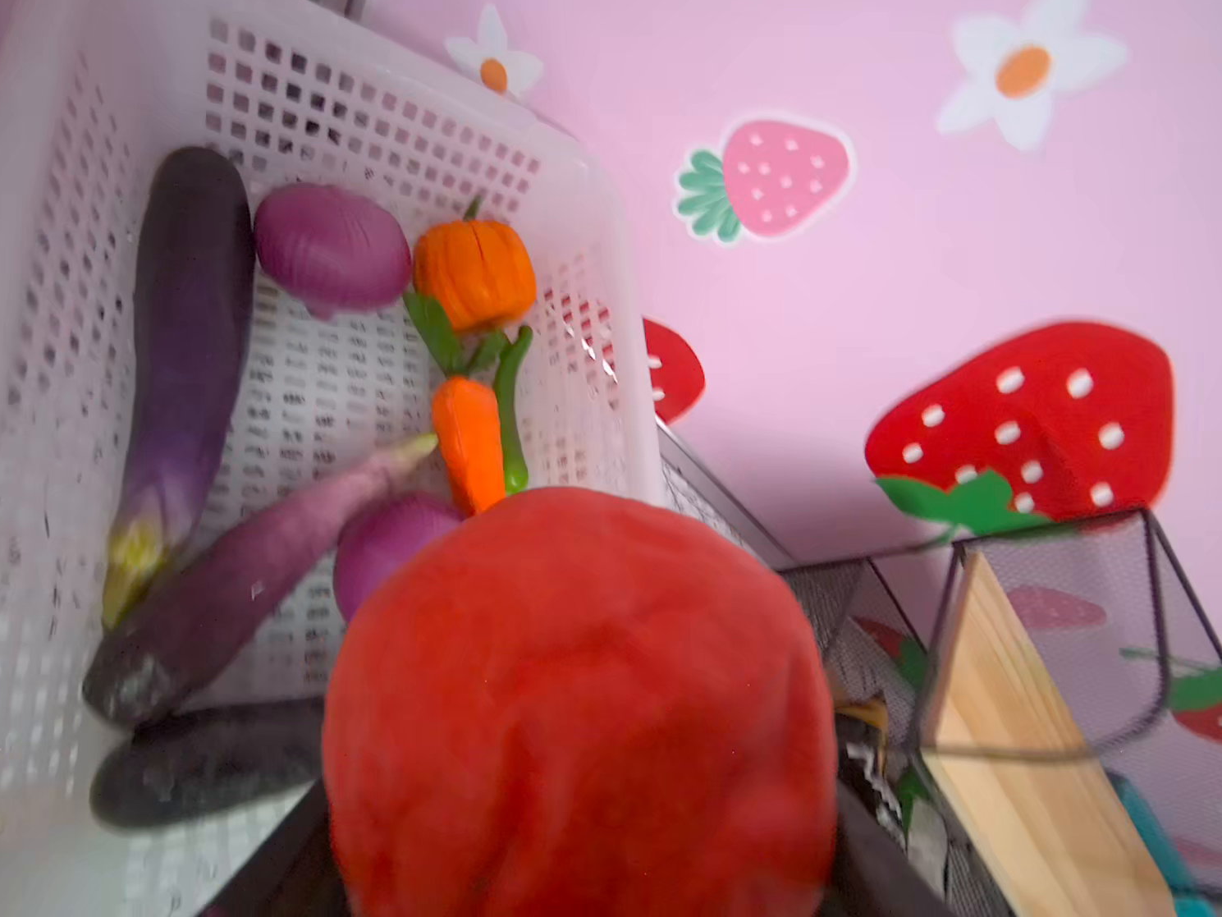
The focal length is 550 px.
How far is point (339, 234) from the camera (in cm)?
26.2
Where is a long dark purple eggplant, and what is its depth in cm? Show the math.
Pixel: (198, 245)
Edges: (166, 563), (207, 148)
Size in the image = sqrt((207 - 166)^2 + (563 - 148)^2) = 417 px
True size: about 17.6 cm
Depth = focal length * true size / size in the image = 550 * 17.6 / 417 = 23.2 cm
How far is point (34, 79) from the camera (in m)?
0.18
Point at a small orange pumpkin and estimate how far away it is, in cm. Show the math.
Pixel: (471, 258)
Edges: (441, 304), (517, 234)
Size in the image = sqrt((517 - 441)^2 + (304 - 234)^2) = 103 px
True size: about 5.8 cm
Depth = focal length * true size / size in the image = 550 * 5.8 / 103 = 31.0 cm
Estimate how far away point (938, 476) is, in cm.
40.8
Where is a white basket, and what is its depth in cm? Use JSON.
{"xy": [159, 52], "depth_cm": 23.0}
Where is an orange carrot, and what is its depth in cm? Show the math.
Pixel: (465, 419)
Edges: (440, 448), (500, 441)
Size in the image = sqrt((500 - 440)^2 + (448 - 441)^2) = 60 px
True size: about 3.3 cm
Depth = focal length * true size / size in the image = 550 * 3.3 / 60 = 30.2 cm
